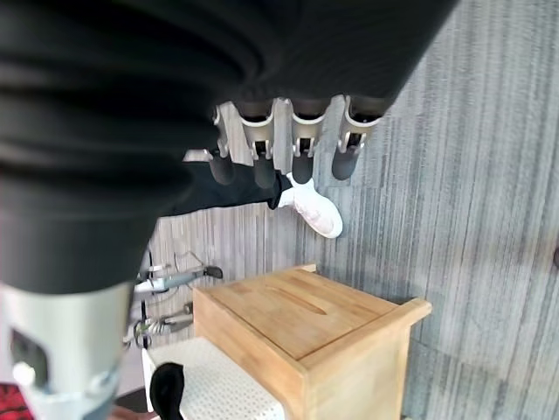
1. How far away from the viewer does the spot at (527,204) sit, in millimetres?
490 millimetres
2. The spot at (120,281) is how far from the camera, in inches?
3 inches
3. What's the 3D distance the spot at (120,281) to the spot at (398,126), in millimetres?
706 millimetres
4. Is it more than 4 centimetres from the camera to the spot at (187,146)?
yes
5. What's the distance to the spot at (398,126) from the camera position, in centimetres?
64 centimetres
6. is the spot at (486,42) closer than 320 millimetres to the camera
no
